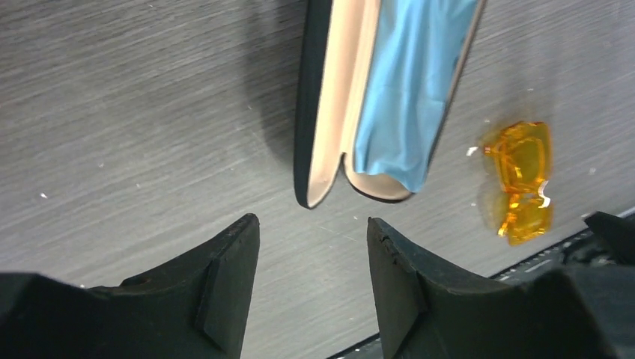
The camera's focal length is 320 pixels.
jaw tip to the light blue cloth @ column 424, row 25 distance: 128 millimeters
